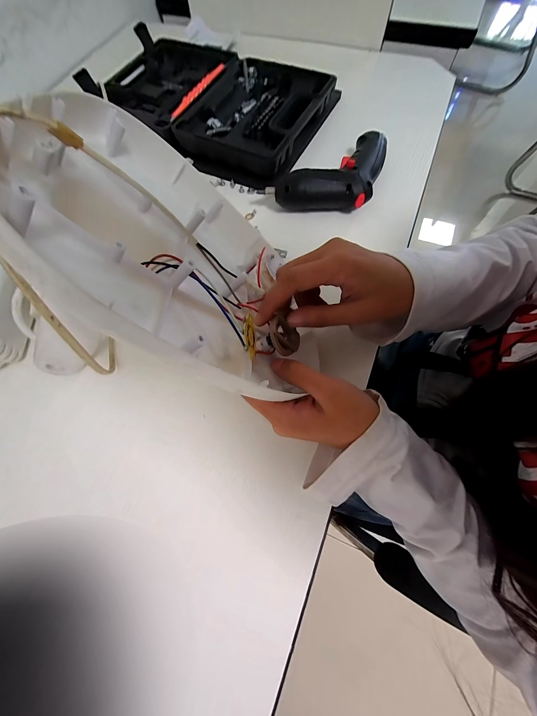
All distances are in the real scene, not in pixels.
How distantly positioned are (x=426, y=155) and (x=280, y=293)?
754mm

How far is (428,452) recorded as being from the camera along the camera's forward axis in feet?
0.721

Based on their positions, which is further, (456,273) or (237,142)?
(237,142)

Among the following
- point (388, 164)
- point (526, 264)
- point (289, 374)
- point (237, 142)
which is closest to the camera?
point (289, 374)

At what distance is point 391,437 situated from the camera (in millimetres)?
184

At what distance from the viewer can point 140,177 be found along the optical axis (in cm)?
20.9

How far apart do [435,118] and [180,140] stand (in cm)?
57.5

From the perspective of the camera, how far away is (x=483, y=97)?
164.6 centimetres

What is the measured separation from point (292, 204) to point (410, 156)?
55.2 cm

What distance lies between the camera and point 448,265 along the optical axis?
0.204 meters

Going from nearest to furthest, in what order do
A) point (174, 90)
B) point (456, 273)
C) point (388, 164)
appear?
1. point (456, 273)
2. point (174, 90)
3. point (388, 164)

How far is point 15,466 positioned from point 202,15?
2.905 feet

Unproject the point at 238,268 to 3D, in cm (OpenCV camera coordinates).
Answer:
(-3.0, -8.9, 25.0)

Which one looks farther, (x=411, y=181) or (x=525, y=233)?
(x=411, y=181)

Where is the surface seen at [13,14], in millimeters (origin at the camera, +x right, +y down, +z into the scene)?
(-414, -557, 406)

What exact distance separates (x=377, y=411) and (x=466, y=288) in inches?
5.47

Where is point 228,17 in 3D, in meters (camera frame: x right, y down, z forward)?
(-0.081, -0.687, 0.506)

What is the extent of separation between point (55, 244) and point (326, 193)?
29.4 centimetres

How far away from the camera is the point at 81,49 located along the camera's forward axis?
0.517m

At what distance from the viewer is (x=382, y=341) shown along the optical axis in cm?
24.0

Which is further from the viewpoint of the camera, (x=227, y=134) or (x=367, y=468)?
(x=227, y=134)

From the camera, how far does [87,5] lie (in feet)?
1.612

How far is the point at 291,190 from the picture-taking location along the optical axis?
11.96 inches
